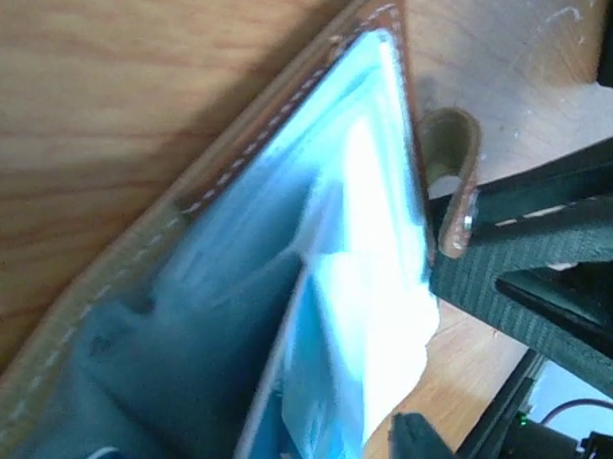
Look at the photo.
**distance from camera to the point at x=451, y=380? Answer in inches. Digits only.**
9.8

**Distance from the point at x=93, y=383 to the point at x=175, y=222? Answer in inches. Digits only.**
0.9

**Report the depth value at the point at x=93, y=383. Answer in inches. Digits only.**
2.5

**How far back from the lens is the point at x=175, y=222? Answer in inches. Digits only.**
2.7

